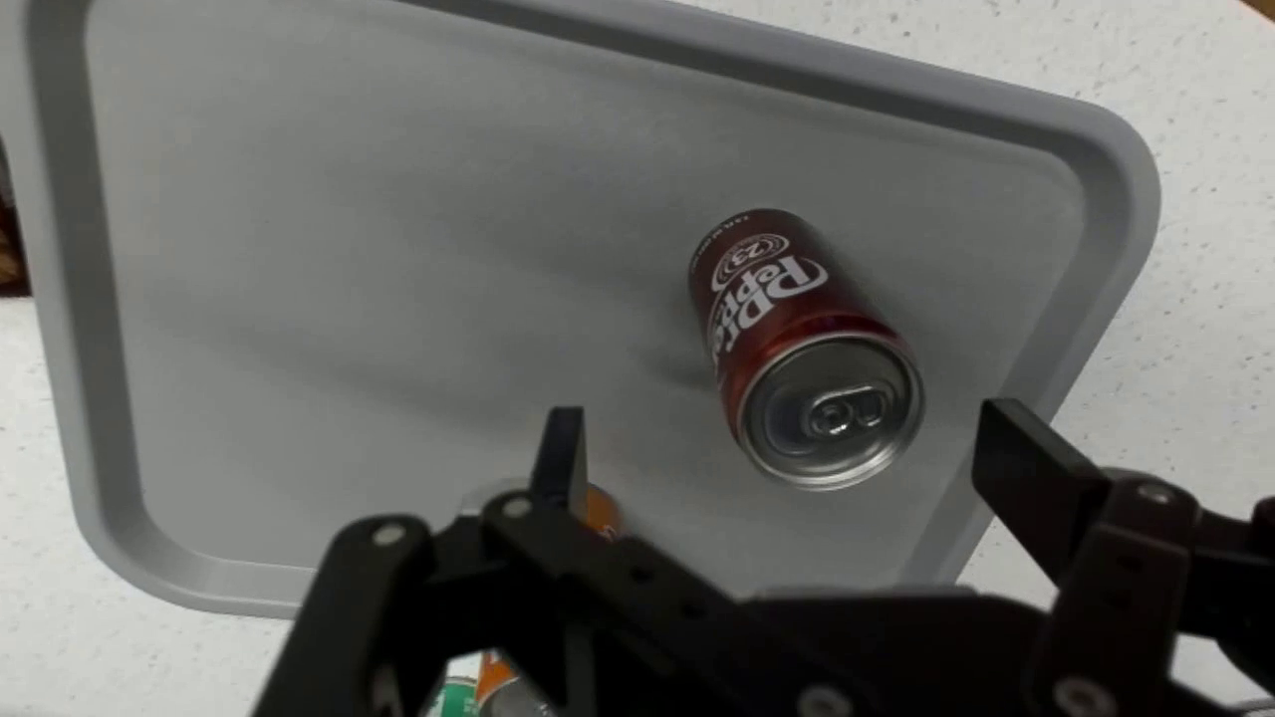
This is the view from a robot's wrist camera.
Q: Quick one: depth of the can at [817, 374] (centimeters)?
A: 20.2 centimeters
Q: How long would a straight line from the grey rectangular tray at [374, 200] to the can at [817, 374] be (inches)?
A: 6.9 inches
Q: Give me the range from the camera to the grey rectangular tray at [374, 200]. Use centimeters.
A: 27.2 centimeters
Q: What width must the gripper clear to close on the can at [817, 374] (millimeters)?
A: 53 millimeters
